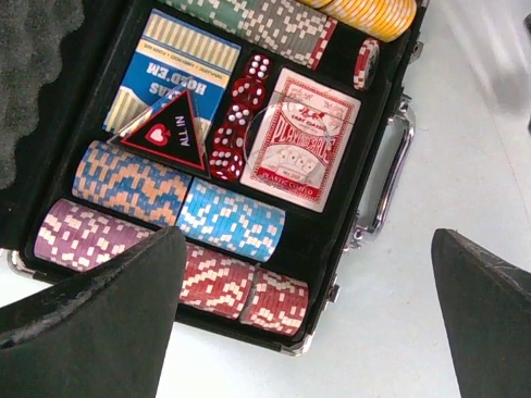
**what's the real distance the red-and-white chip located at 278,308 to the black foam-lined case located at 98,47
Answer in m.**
0.208 metres

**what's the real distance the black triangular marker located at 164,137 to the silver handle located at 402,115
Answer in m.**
0.176 metres

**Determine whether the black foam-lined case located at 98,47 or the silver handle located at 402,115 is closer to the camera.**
the black foam-lined case

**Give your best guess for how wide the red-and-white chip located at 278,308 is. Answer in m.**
0.038 metres

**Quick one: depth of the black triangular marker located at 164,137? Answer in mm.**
314 millimetres

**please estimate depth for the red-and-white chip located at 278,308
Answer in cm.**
31.7 centimetres

